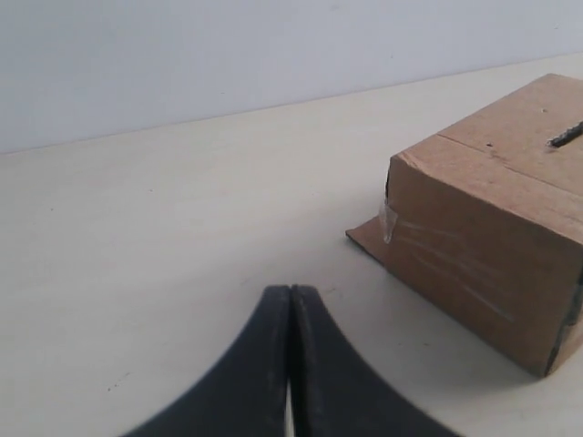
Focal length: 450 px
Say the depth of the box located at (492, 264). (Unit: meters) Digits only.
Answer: 0.267
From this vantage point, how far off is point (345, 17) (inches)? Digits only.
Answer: 24.1
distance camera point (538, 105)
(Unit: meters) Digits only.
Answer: 0.345
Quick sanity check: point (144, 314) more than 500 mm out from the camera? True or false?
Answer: False.
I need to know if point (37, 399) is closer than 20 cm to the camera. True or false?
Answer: False.
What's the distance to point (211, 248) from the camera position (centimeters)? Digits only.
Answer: 41.7
